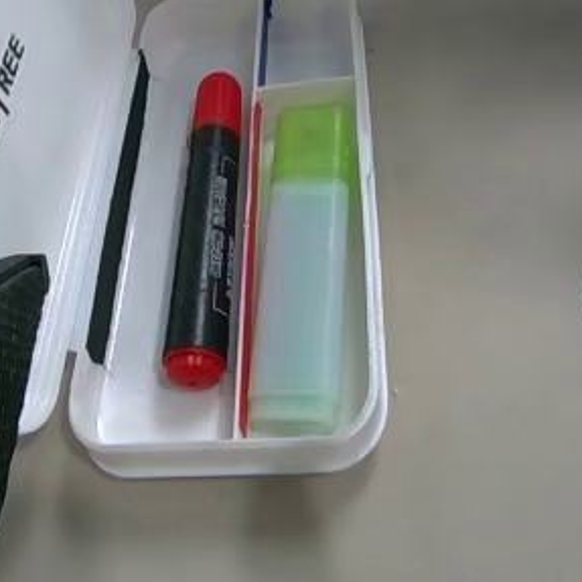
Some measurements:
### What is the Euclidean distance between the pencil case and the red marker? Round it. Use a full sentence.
The direct distance between the pencil case and the red marker works out to 2 in.

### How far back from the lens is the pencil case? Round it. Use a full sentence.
The camera is separated from the pencil case by 8 in.

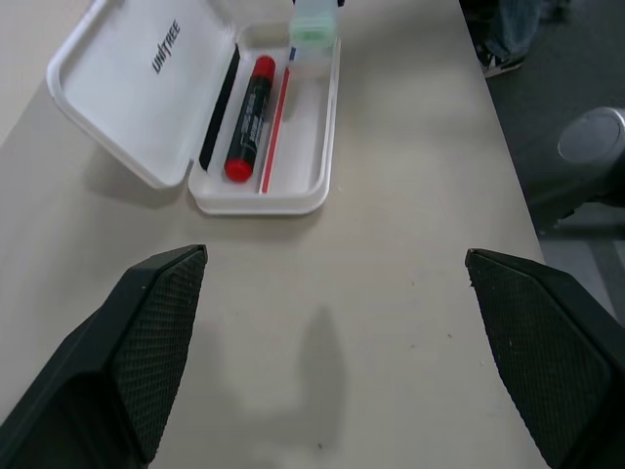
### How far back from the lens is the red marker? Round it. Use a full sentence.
The camera is separated from the red marker by 10 in.

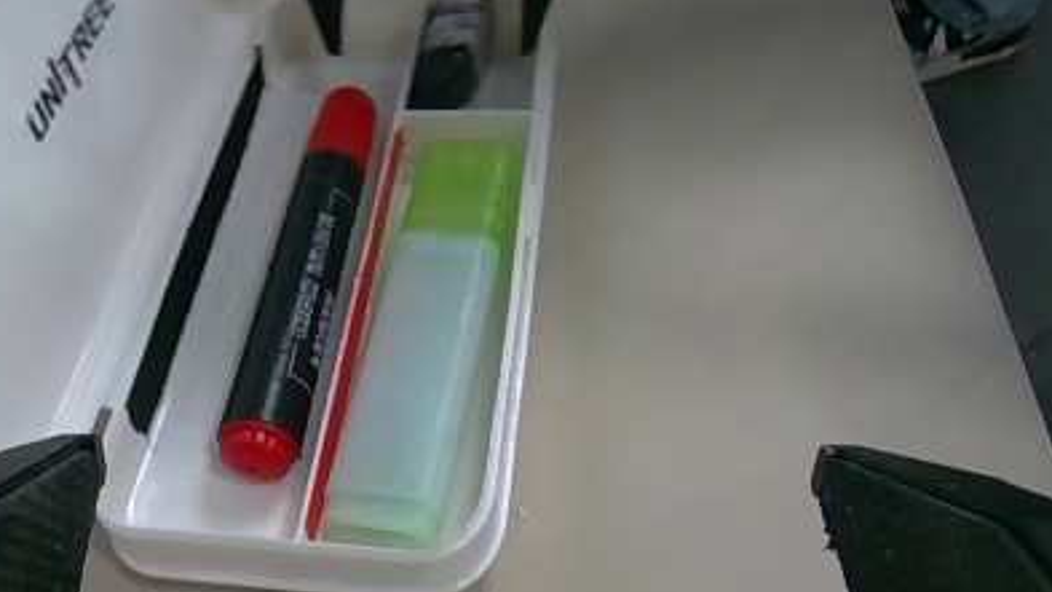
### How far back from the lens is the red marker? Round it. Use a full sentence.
The camera is separated from the red marker by 9 in.

